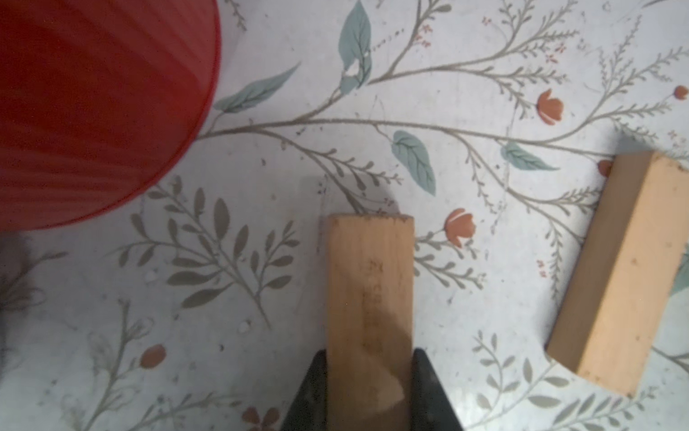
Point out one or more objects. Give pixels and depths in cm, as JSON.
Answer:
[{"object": "tan plank", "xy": [368, 280], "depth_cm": 8.6}]

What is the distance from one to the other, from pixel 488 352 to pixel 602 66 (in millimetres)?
108

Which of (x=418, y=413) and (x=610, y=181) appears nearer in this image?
(x=418, y=413)

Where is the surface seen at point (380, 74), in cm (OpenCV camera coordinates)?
(1.2, -4.4, 9.9)

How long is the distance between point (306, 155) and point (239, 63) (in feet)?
0.112

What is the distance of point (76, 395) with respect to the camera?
100mm

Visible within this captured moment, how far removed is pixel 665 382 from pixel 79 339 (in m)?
0.206

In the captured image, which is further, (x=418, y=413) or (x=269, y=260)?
(x=269, y=260)

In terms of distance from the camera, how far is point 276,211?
10.0 centimetres

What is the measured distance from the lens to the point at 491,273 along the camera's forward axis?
106 mm

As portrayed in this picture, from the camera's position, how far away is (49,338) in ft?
0.322

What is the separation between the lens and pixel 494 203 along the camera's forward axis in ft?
0.344

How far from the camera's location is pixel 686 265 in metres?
0.112

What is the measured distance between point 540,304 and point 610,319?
0.020 m

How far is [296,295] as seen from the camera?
4.02 inches

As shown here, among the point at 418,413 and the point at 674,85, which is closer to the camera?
the point at 418,413

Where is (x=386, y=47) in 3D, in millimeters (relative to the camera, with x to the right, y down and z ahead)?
(14, -53, 99)

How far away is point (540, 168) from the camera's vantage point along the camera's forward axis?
0.346 feet
